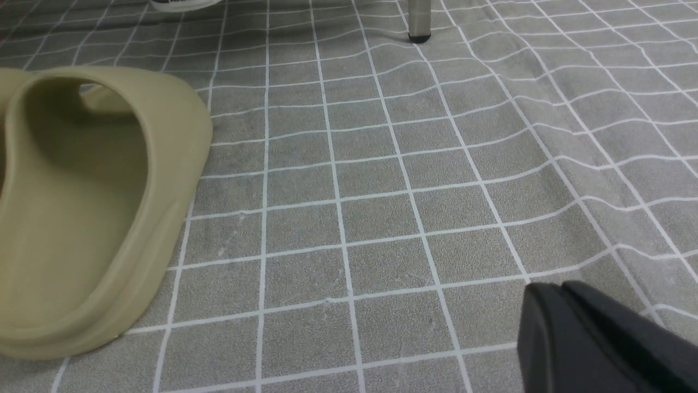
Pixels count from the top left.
Where in the image can you see the olive slipper?
<82, 207>

distance from camera to the point at <454, 82> (cm)? Digits only.
41.9

